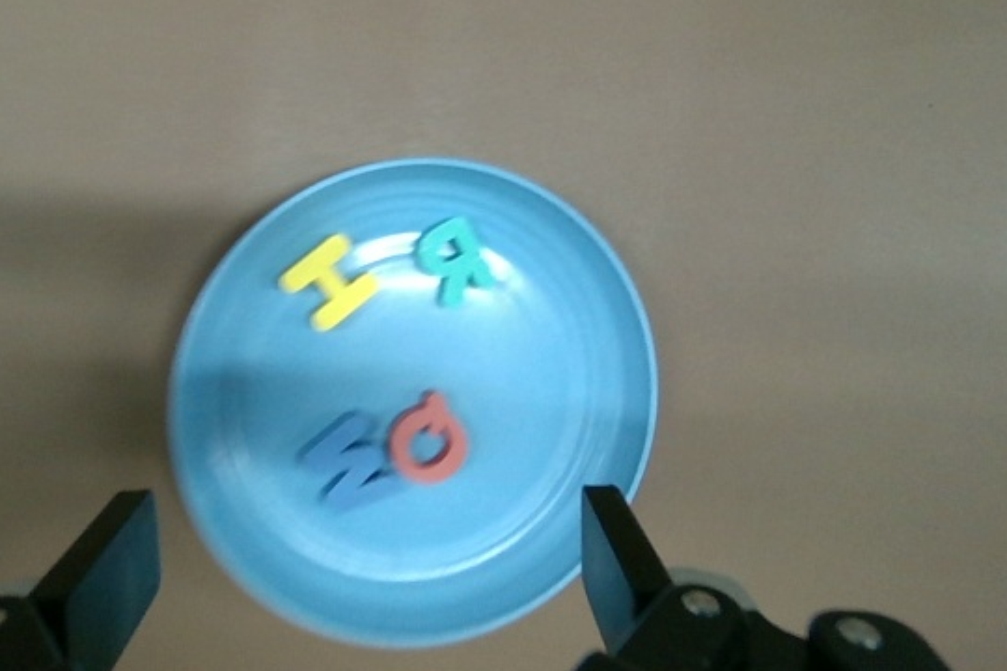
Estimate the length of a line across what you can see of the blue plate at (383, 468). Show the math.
Actual span ~ 19.6 cm
Edge pixels: (266, 605), (554, 197)
Span in the image = sqrt((554 - 266)**2 + (605 - 197)**2) = 499 px
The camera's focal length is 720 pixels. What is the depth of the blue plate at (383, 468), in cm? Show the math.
Depth = focal length * actual span / span in the image = 720 * 19.6 / 499 = 28.3 cm
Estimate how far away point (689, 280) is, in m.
0.332
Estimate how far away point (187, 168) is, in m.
0.292
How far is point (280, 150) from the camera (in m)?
0.298
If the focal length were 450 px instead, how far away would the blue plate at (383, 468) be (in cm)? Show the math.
Depth = focal length * actual span / span in the image = 450 * 19.6 / 499 = 17.7 cm
